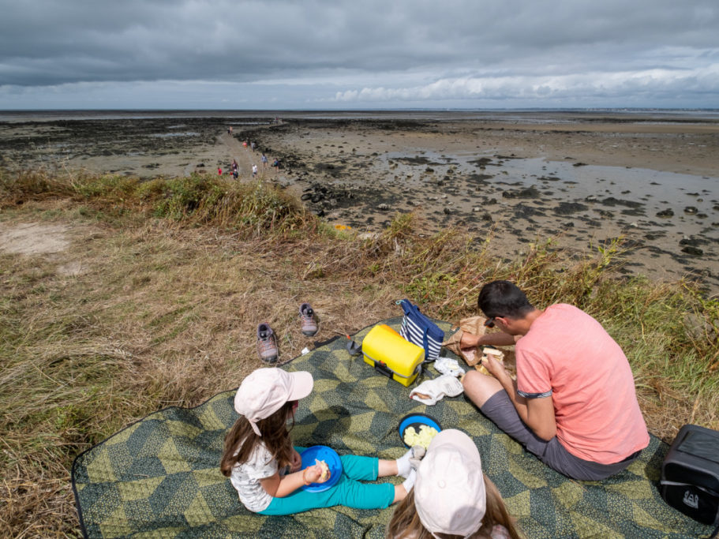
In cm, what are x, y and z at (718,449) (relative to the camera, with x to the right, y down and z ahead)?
(246, 124, 247)

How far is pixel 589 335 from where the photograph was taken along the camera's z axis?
7.90 feet

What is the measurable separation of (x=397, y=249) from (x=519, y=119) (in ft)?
236

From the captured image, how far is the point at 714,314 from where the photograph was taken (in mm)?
4664

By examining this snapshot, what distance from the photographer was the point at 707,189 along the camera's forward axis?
1388cm

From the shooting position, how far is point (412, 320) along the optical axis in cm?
395

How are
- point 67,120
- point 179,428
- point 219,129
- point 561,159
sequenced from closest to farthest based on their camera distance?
point 179,428, point 561,159, point 219,129, point 67,120

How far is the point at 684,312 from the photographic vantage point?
4.96 metres

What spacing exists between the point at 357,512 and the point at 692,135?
45.2m

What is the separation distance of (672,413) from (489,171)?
629 inches

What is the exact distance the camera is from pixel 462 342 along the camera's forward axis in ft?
13.2

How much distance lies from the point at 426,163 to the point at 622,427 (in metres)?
18.9

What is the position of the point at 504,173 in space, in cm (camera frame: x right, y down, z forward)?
(708, -471, 1736)

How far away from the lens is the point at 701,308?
6211 mm

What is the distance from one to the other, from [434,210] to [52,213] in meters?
10.3

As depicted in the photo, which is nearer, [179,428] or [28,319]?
[179,428]

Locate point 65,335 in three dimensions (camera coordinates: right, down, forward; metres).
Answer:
(-3.35, 0.74, 3.95)

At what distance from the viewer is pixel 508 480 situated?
2.75m

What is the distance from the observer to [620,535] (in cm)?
242

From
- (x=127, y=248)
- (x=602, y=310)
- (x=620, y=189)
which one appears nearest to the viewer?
(x=602, y=310)

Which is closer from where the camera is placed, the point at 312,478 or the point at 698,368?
the point at 312,478

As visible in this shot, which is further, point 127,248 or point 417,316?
point 127,248

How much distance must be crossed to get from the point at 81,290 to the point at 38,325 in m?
1.01
